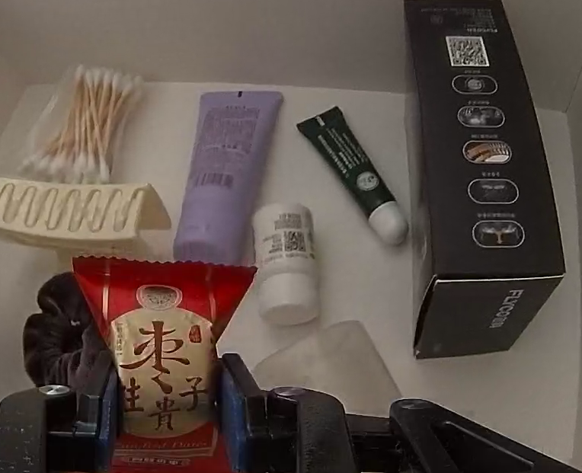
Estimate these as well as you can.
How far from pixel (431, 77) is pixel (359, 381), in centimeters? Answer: Just about 11.9 cm.
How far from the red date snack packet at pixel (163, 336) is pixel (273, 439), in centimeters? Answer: Just about 4.7 cm.
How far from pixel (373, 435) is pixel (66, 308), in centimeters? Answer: Just about 17.6 cm.
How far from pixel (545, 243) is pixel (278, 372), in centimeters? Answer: Just about 11.5 cm.
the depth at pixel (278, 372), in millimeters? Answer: Somewhere near 226 mm.
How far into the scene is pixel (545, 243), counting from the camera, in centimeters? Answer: 17.1 cm.
